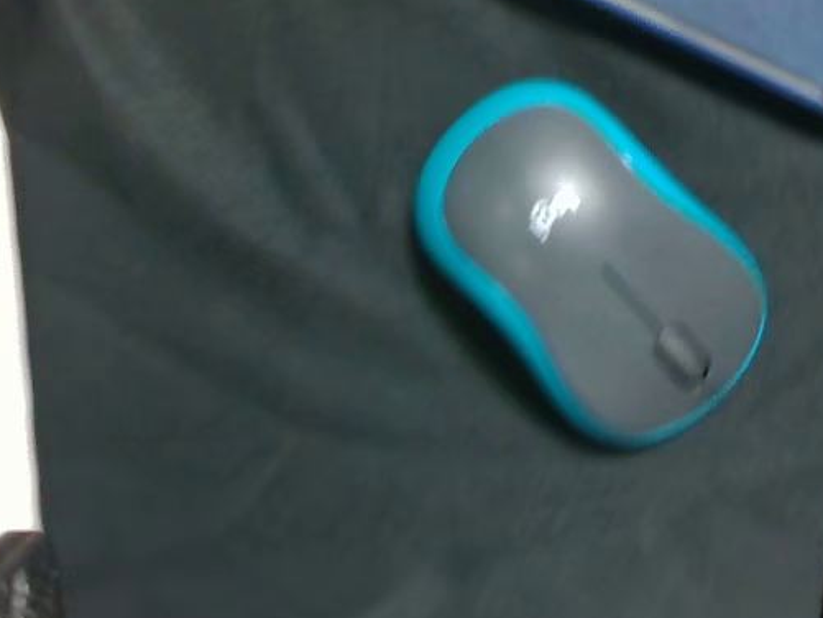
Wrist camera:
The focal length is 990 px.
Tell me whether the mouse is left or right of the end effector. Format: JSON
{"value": "right"}

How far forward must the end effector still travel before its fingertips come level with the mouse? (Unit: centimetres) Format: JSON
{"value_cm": 12.2}

